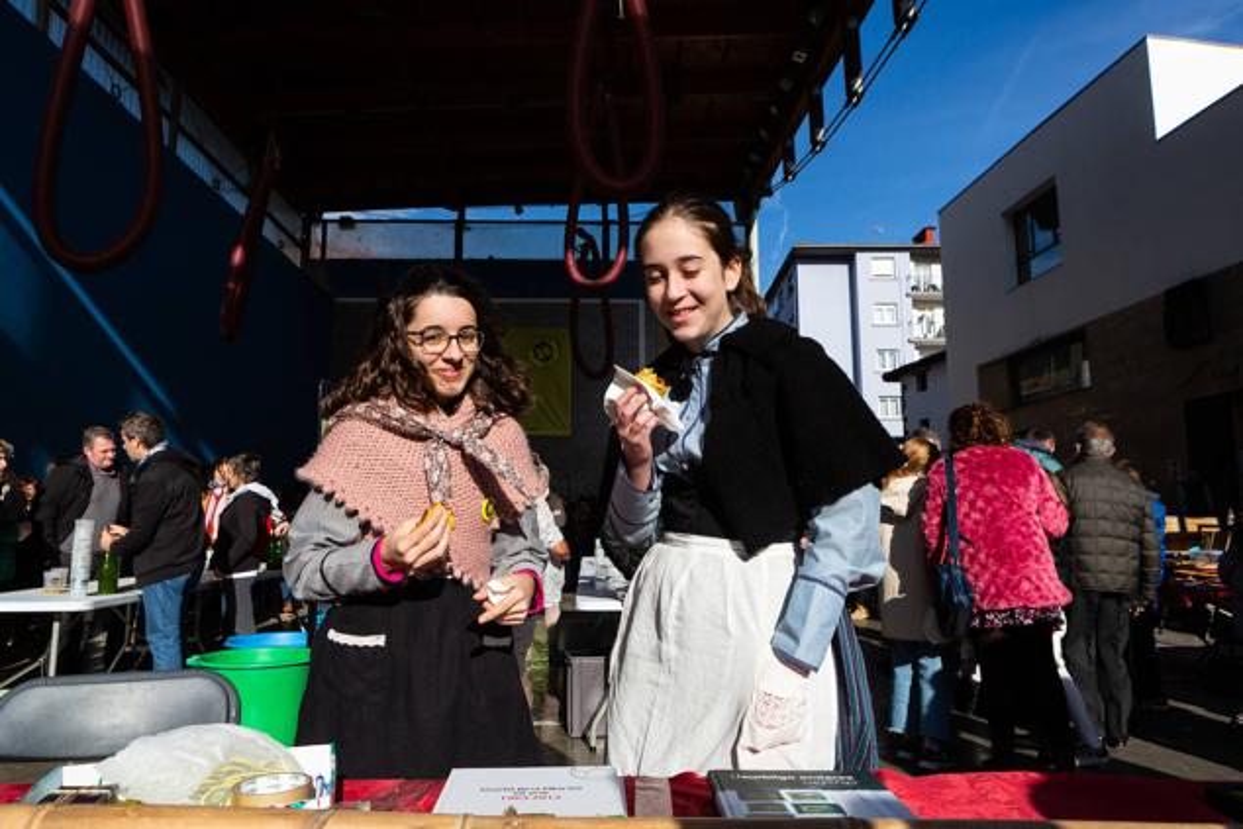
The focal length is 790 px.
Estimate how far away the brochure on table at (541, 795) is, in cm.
100.1
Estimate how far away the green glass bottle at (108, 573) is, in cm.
498.4
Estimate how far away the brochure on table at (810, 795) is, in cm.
93.9
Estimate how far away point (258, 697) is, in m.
1.802
